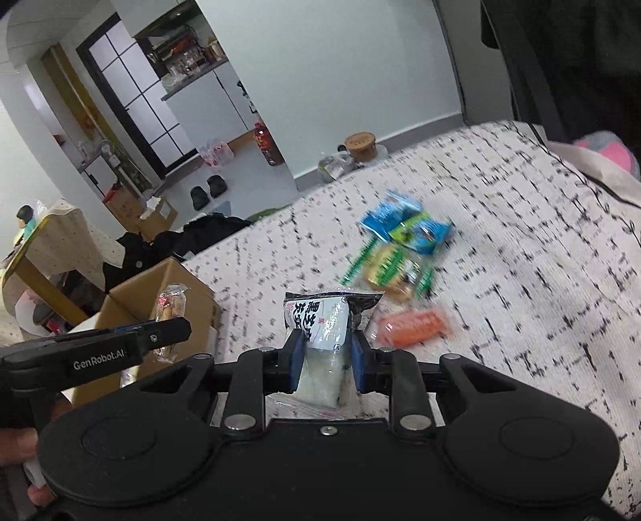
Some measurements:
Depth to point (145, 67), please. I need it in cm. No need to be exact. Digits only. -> 201
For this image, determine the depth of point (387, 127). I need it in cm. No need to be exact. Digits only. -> 130
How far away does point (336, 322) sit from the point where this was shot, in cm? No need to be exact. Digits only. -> 14
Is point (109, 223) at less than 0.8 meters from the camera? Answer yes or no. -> No.
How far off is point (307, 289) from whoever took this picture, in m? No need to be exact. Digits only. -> 0.33
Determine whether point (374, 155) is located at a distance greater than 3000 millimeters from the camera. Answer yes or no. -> No.
